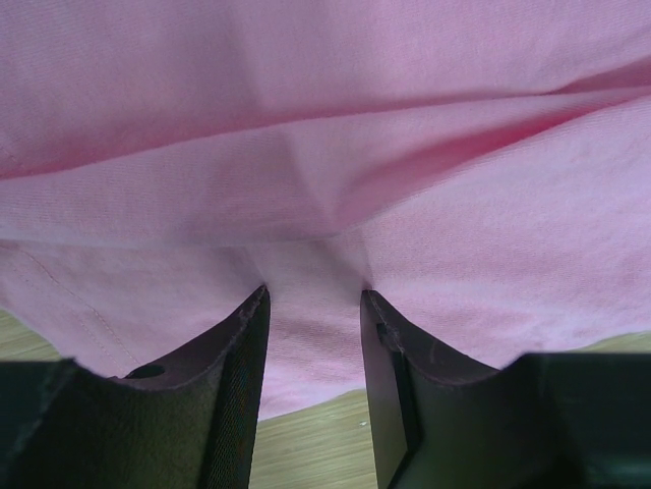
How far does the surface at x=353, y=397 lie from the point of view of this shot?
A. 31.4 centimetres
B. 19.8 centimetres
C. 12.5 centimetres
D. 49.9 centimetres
B
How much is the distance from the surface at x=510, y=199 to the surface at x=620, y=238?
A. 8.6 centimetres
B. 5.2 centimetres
B
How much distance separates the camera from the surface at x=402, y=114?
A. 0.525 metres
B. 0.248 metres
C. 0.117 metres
C
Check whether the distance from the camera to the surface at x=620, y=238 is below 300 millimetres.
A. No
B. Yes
B
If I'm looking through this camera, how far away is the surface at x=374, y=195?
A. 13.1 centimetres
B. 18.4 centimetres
A
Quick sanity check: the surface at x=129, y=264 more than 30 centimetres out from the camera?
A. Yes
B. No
B
